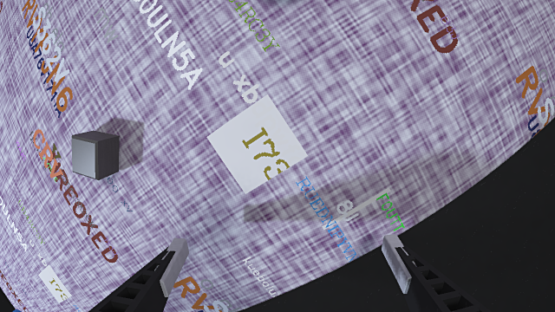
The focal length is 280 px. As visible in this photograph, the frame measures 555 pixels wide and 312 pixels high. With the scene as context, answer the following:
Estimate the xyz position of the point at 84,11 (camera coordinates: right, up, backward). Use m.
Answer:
(-0.141, 0.105, -0.152)

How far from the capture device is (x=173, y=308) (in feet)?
0.637

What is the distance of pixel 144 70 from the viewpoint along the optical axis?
0.156 meters

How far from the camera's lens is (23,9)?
0.157 metres

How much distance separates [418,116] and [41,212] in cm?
31.6

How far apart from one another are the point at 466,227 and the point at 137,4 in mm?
1305

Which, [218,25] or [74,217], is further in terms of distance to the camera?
[74,217]

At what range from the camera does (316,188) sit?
0.523ft

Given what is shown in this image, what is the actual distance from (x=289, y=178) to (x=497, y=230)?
4.375 ft

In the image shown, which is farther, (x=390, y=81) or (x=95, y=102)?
(x=95, y=102)

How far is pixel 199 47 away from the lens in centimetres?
15.0

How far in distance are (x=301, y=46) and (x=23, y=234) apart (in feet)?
1.078

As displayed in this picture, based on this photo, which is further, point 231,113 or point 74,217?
point 74,217

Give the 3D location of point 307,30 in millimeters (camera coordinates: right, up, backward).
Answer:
(16, 68, -142)

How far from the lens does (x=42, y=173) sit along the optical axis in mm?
185

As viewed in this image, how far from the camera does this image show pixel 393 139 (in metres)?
0.149

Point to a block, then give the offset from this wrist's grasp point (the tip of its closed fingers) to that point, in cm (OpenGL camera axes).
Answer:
(95, 154), offset (-11.4, 4.9, -0.5)

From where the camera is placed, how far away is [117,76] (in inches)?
6.27
